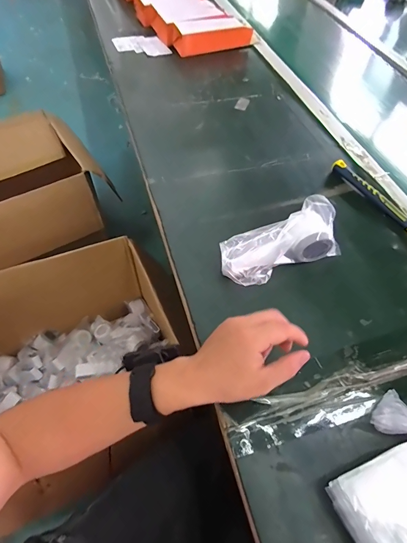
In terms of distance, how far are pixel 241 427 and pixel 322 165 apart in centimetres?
49.3

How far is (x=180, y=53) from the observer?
31.93 inches

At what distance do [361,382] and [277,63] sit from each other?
2.682 feet

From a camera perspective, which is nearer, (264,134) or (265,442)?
(265,442)

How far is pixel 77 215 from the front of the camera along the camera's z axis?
1.068m

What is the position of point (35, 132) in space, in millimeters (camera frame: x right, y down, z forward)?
(-623, -515, 1171)

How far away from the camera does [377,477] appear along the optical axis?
29.0 cm

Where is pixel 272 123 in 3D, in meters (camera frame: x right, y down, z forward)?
(0.149, -0.317, 0.680)

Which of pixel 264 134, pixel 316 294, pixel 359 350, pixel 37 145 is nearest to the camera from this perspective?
pixel 359 350

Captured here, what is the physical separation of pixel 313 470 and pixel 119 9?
1.302 metres

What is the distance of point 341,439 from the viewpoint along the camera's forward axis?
34.6 centimetres

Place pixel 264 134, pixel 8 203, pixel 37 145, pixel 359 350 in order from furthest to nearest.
pixel 37 145 > pixel 8 203 > pixel 264 134 > pixel 359 350

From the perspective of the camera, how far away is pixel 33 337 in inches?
41.57

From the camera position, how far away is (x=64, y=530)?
0.452 metres

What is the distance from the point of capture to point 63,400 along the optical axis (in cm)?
32.2

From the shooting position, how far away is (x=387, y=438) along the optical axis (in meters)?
0.345

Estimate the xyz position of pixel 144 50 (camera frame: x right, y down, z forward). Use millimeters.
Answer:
(-155, -582, 832)

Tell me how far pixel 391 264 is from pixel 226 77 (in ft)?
1.949

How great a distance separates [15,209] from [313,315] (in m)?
0.934

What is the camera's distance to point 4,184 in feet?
3.802

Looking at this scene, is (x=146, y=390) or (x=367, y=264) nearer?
(x=146, y=390)

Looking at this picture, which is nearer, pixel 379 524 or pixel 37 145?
pixel 379 524

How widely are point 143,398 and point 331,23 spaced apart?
1.978m
